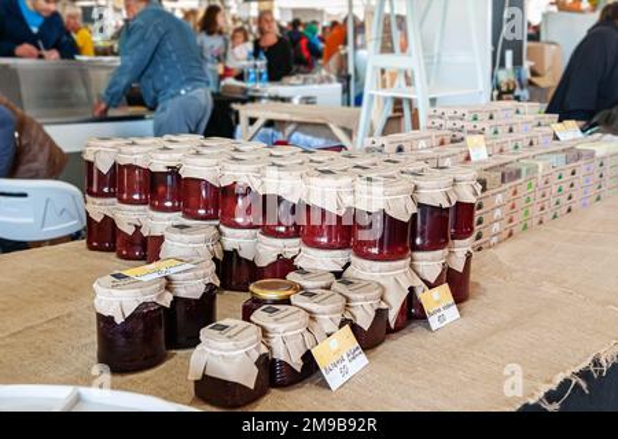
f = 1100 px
How far into the scene is the price tag located at (158, 269), counting from the camera?
Options: 61 cm | 514 cm | 124 cm | 252 cm
-> 124 cm
Distance of the glass jar of jam located at (129, 323) relative to the jar lid located at (127, 287)?
Options: 12 cm | 6 cm | 4 cm | 8 cm
-> 4 cm
Let me know the depth of the jar lid located at (127, 287).
Options: 117 cm | 43 cm | 71 cm
-> 117 cm
What's the camera depth reading for the surface at (147, 312)?
Options: 59 cm | 117 cm
-> 117 cm
Do you think the surface at (614, 264) or the surface at (334, 207) is closer to the camera?
Options: the surface at (614, 264) | the surface at (334, 207)
-> the surface at (334, 207)
